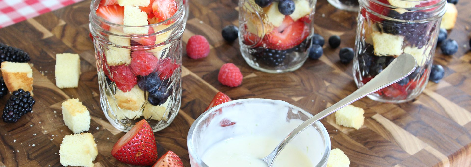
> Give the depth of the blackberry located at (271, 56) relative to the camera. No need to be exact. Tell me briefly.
The distance from the camera to the blackberry located at (271, 56) is 64 centimetres.
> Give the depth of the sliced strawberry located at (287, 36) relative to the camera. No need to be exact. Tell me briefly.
The distance from the camera to the sliced strawberry located at (287, 36) is 62 centimetres.
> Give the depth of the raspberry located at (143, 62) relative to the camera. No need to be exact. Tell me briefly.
The distance from the camera to the raspberry located at (143, 62) is 52 centimetres.
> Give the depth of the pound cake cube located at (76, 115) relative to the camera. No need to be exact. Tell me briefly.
The distance from the camera to the pound cake cube located at (76, 115) is 55 centimetres.
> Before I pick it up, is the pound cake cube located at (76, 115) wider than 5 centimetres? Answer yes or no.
No
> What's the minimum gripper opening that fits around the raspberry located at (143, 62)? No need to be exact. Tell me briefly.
To fit around the raspberry located at (143, 62), the fingers should spread 2 centimetres.
